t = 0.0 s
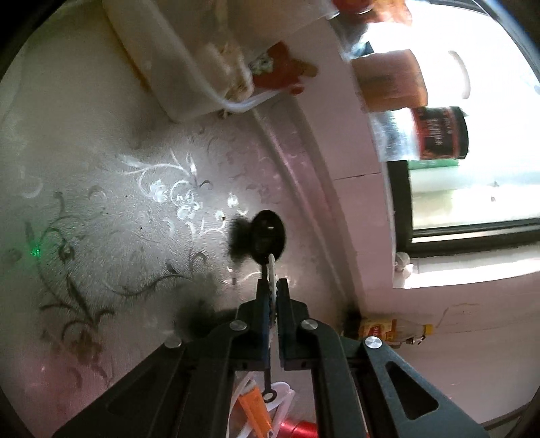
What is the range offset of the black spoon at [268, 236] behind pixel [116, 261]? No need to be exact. ~9cm
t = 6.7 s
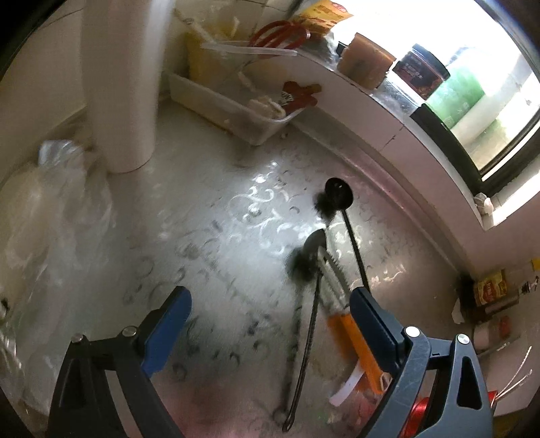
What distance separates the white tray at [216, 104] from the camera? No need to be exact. ~23cm
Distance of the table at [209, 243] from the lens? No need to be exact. ~19cm
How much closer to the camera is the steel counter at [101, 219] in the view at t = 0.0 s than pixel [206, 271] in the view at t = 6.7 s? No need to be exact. 9cm
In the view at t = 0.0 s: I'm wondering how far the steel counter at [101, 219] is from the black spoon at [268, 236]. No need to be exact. ~13cm
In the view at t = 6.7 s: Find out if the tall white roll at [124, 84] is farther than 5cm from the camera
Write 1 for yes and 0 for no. 1
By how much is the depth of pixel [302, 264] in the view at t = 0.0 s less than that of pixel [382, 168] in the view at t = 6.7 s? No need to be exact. 4cm
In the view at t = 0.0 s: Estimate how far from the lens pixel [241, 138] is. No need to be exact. ~19cm
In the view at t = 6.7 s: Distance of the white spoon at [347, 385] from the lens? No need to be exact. ~17cm
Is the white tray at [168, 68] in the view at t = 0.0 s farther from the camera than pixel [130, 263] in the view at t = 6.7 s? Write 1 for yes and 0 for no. 0
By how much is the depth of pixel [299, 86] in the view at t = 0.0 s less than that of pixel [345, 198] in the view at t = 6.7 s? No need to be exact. 10cm
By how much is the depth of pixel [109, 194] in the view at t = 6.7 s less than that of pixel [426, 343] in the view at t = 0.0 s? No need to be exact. 31cm
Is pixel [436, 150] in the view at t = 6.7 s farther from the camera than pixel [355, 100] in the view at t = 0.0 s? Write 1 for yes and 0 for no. 1
